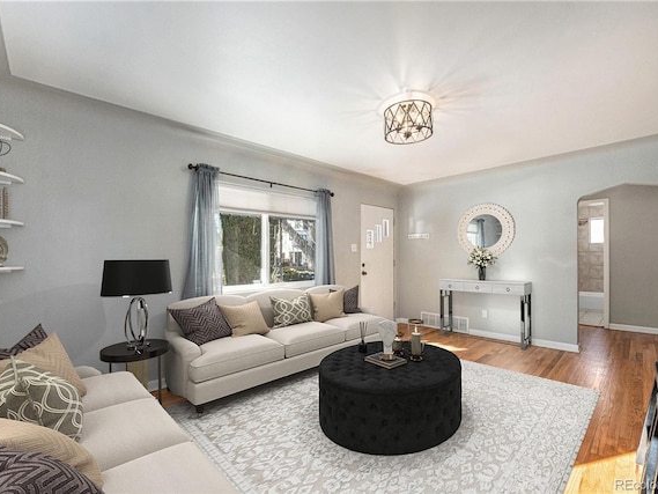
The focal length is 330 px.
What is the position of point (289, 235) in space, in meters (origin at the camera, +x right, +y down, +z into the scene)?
(-0.56, -0.16, 4.67)

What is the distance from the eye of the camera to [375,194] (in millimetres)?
5930

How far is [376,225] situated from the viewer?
5950mm

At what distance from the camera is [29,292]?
2.58 meters

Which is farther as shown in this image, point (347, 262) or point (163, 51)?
point (347, 262)

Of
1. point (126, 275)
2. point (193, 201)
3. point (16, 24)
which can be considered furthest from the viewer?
point (193, 201)

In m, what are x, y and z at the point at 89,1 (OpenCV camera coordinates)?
(-1.24, -1.27, 1.69)

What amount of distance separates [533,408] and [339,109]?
3.03 meters

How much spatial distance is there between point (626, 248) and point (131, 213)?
24.2 feet

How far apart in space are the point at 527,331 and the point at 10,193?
19.6 ft

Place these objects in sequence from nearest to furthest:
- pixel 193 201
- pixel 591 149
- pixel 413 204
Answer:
1. pixel 193 201
2. pixel 591 149
3. pixel 413 204

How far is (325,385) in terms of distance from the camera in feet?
7.95

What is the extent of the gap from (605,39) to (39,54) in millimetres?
3565

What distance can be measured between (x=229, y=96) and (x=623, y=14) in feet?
8.39

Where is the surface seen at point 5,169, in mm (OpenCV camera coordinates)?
(-2434, -583, 2442)

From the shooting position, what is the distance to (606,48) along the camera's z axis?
214 centimetres

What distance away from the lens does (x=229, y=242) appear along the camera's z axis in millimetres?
3981

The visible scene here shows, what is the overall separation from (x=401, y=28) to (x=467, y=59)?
59 centimetres

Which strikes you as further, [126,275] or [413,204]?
[413,204]

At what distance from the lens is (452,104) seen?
291 cm

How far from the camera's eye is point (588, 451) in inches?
88.7

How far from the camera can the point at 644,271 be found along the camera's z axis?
18.4 feet

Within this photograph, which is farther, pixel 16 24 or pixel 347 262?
pixel 347 262
